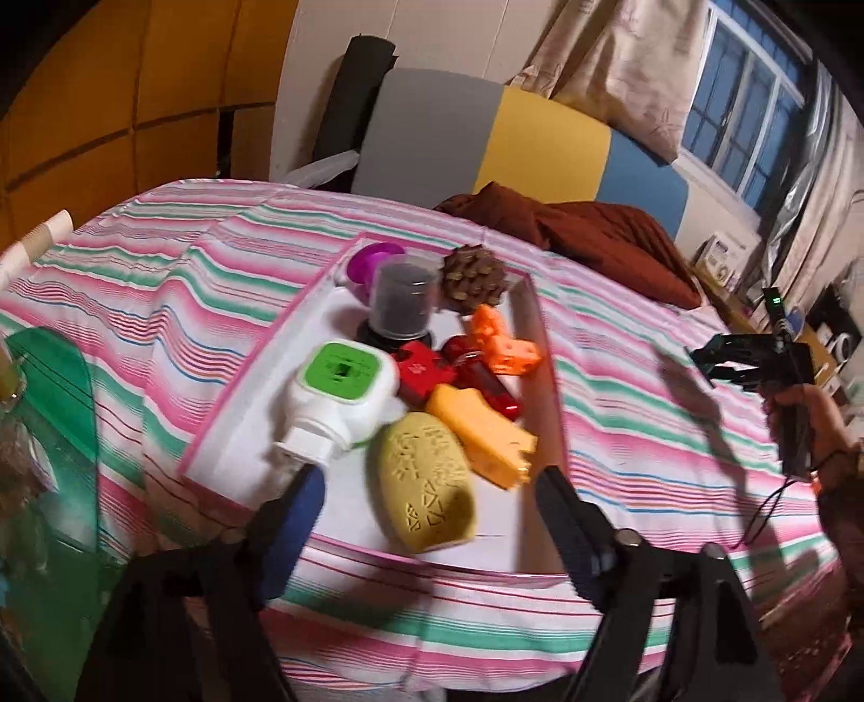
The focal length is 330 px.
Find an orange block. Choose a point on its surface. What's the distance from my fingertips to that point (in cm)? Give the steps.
Where the fingertips would meet: at (428, 463), depth: about 13.1 cm
Orange block: at (501, 345), depth: about 23.9 cm
Forward = object depth - fingertip depth = 23.9 - 13.1 = 10.8 cm
Right of the fingertips: about 5.4 cm
Down from the fingertips: about -5.8 cm
Distance = sqrt(forward^2 + right^2 + down^2) = sqrt(10.8^2 + 5.4^2 + (-5.8)^2) = 13.4 cm
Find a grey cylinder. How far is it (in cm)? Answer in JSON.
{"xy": [402, 297], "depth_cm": 20.5}
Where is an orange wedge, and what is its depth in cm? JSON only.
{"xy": [480, 426], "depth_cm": 17.8}
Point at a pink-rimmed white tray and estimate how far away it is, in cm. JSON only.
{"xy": [259, 432], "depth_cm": 17.3}
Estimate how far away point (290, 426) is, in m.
0.147
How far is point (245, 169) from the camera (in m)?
0.950
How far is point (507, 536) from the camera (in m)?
0.161
